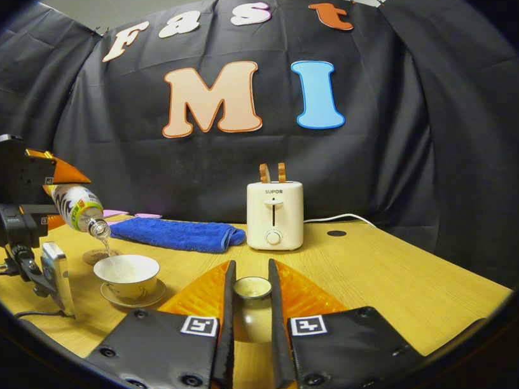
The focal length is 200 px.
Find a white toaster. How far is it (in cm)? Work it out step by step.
Location: (273, 198)
Opposite edges: (247, 214), (303, 215)
Size in pixels = √((303 - 247)² + (215 - 214)²) = 56 px
Physical size ≈ 12.6 cm
Distance from the camera = focal length · physical size / size in pixels = 200 · 12.6 / 56 = 45.0 cm
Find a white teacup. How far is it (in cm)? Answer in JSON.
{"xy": [126, 271], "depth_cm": 20.3}
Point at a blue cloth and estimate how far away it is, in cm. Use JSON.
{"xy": [208, 238], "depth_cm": 46.4}
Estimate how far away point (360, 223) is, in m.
0.618
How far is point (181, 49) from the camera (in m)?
0.770
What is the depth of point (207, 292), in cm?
9.4
